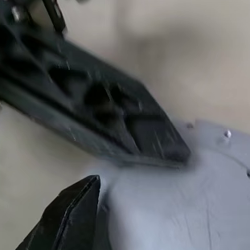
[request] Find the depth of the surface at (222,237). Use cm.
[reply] 8.5 centimeters
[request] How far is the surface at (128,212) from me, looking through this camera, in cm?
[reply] 9.6 centimeters
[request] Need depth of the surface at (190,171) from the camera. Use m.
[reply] 0.101 meters
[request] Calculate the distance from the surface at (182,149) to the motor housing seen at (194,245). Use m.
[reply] 0.031 meters
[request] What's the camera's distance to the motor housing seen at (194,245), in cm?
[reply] 8.5 centimeters
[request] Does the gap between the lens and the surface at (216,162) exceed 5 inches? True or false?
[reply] false
